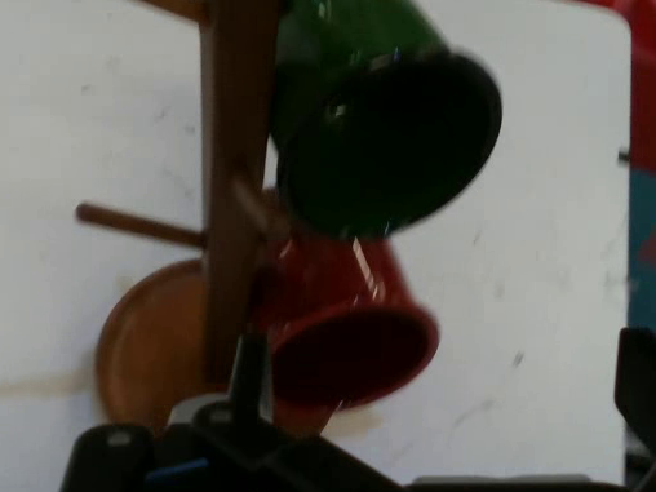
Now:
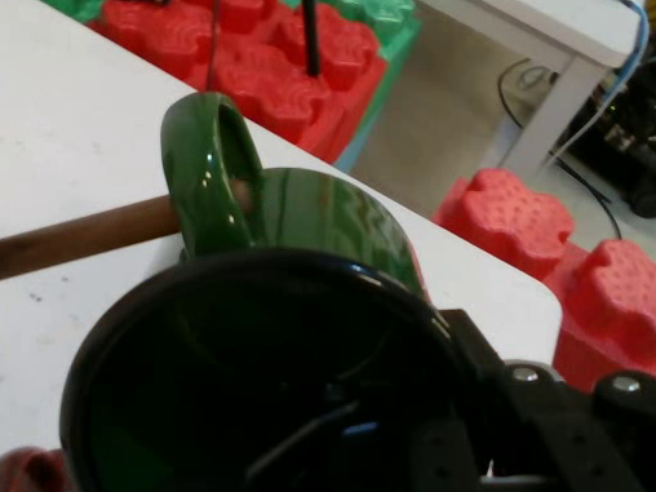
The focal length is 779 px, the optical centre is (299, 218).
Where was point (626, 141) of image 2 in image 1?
out of view
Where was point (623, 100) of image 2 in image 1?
out of view
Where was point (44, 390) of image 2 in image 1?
hidden
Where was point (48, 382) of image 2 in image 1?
hidden
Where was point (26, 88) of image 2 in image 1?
out of view
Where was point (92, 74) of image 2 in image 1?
out of view
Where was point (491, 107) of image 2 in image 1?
out of view
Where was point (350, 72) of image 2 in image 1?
out of view
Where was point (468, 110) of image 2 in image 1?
out of view
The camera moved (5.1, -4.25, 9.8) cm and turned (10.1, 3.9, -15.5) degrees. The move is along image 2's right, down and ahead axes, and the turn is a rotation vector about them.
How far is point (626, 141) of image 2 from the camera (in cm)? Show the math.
Same point in image 1: out of view, so can't triangulate
Depth by eye ≈ 177.0 cm
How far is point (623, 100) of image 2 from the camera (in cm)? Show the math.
Same point in image 1: out of view, so can't triangulate
Depth by eye ≈ 183.1 cm
